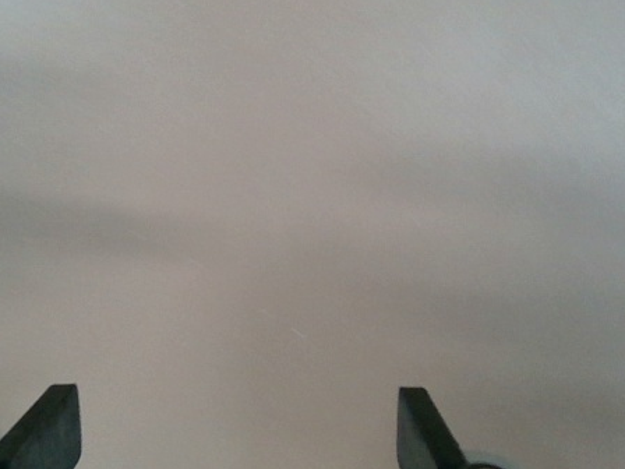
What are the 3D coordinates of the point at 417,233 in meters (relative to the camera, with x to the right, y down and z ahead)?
(0.069, -0.001, 0.364)

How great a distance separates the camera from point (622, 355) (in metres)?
0.405

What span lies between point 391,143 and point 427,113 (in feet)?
0.093

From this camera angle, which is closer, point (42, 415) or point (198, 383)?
point (42, 415)

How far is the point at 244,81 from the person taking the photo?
0.325 m

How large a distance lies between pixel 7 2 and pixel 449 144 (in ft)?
0.926

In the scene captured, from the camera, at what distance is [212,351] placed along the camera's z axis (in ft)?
1.232

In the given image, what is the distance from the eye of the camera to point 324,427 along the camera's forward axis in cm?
40.1

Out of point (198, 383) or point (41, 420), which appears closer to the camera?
point (41, 420)

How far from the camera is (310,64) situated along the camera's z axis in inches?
12.82

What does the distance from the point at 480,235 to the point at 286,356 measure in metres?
0.155

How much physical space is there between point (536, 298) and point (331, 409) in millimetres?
163

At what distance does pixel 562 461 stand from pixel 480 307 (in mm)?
148

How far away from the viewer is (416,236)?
14.33 inches

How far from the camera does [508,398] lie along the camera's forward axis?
1.336ft

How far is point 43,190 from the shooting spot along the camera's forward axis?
1.093ft

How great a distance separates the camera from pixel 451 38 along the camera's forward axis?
32.9cm

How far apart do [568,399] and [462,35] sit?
27.2 centimetres

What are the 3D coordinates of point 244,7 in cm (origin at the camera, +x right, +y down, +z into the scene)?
(-4.0, -13.4, 31.3)

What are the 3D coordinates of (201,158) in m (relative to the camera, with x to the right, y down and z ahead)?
(-0.070, -0.048, 0.336)

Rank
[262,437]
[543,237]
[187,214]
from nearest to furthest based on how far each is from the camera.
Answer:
1. [187,214]
2. [543,237]
3. [262,437]

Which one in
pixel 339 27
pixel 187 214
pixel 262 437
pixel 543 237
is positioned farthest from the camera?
pixel 262 437
